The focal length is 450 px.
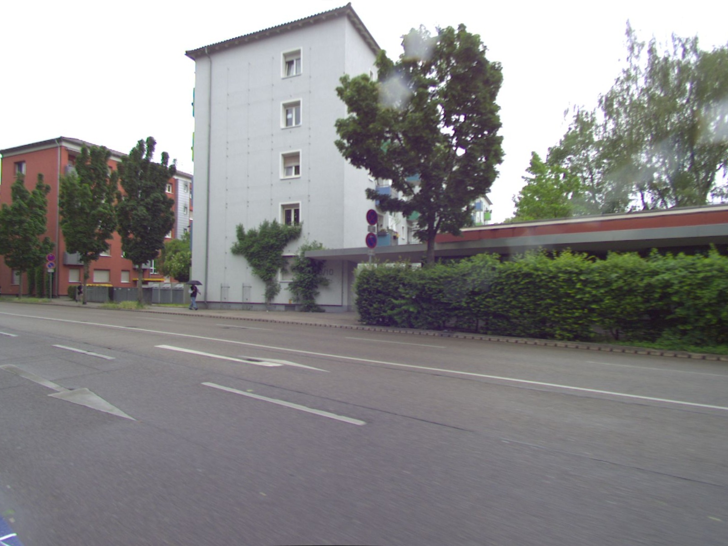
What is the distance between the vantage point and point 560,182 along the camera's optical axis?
1290 inches

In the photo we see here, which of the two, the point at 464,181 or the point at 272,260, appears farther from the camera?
the point at 272,260

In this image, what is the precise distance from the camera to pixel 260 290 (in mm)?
25056

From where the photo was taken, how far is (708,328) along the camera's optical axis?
36.3 ft

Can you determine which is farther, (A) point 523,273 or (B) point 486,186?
(B) point 486,186

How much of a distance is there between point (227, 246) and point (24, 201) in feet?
85.4

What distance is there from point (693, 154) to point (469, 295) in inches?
996

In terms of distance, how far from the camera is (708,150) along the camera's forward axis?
31659 mm

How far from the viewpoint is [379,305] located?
16.1 meters

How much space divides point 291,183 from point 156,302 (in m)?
18.0

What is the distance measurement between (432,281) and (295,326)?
5.62 m

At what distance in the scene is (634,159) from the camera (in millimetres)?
29362

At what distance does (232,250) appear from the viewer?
2578 cm

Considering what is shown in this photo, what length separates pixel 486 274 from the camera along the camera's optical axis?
45.2ft

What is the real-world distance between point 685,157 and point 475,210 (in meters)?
18.5

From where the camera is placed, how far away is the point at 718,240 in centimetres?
1372

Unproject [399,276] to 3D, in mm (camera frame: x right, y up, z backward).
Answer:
(1206, -118, -16111)

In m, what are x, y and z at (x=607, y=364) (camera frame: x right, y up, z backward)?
(4.46, -1.64, -8.72)

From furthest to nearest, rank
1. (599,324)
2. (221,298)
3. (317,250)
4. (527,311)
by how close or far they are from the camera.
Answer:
1. (221,298)
2. (317,250)
3. (527,311)
4. (599,324)

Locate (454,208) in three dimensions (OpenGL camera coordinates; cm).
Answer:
(303, 211, -1559)

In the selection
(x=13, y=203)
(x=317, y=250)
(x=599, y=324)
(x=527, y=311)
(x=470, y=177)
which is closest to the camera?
(x=599, y=324)

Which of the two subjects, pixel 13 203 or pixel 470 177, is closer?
pixel 470 177

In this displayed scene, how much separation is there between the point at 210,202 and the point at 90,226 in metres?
11.0
